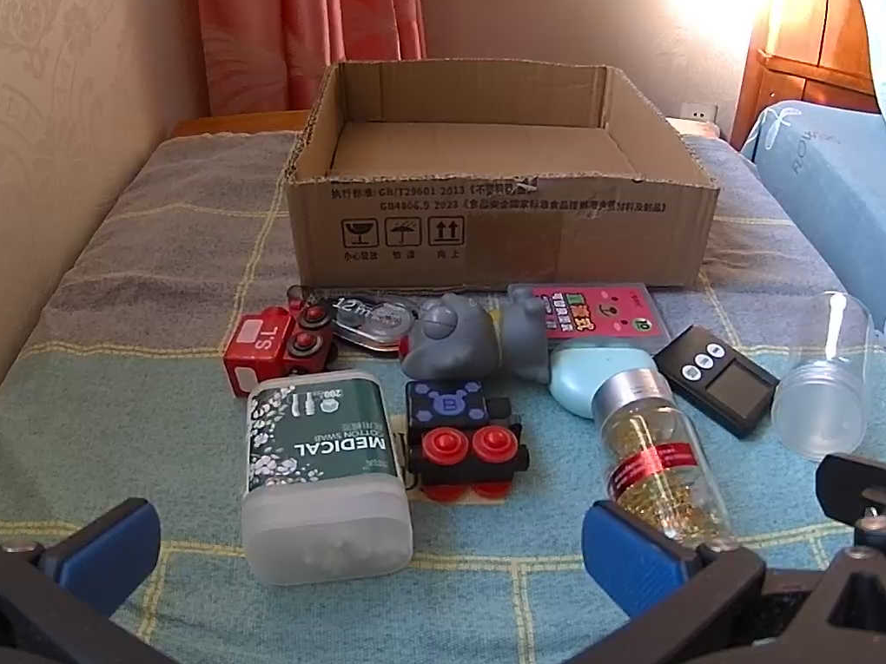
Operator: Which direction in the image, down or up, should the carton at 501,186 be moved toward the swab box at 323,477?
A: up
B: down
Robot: B
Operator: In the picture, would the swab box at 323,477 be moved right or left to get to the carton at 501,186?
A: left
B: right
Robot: B
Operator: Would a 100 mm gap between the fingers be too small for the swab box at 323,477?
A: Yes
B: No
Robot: B
